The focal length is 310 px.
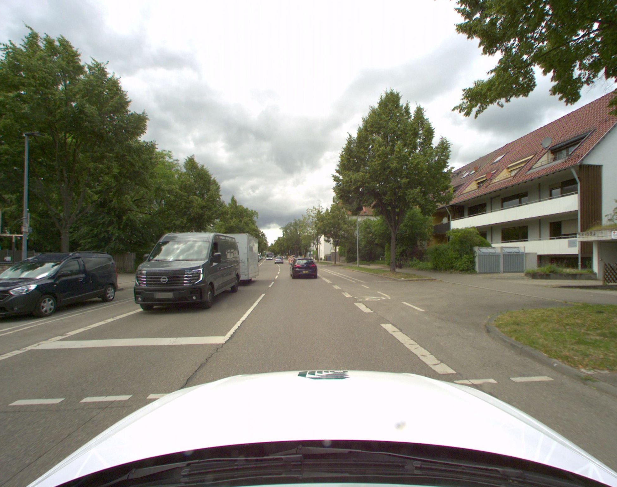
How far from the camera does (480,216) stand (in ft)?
92.6

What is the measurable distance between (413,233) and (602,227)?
13.1m

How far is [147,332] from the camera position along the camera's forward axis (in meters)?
6.47

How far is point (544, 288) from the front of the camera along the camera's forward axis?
11.7 metres

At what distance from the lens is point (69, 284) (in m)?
9.45

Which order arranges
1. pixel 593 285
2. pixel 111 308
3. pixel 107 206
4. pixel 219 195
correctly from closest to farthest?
pixel 111 308 < pixel 593 285 < pixel 107 206 < pixel 219 195

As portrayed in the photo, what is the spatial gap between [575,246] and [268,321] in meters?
21.4

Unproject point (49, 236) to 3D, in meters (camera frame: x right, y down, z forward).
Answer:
(-23.85, -0.58, 29.19)

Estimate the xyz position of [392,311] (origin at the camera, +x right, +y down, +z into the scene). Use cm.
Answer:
(227, 181, 810)

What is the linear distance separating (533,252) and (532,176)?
5433 mm

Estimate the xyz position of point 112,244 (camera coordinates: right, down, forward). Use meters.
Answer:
(-17.35, 0.09, 27.81)

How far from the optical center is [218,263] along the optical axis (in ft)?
34.4

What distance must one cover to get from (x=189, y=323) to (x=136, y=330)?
1.10 metres

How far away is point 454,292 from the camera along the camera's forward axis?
11.5 metres

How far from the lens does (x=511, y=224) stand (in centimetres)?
2642

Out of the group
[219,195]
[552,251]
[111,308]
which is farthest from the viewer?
[219,195]

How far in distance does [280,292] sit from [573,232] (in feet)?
69.7

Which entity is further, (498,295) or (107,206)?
(107,206)

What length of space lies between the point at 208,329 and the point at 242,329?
2.44ft

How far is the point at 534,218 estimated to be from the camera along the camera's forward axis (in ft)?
76.2

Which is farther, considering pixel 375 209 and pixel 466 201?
pixel 466 201

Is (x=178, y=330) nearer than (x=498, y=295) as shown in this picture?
Yes

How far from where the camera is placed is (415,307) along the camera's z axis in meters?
8.56
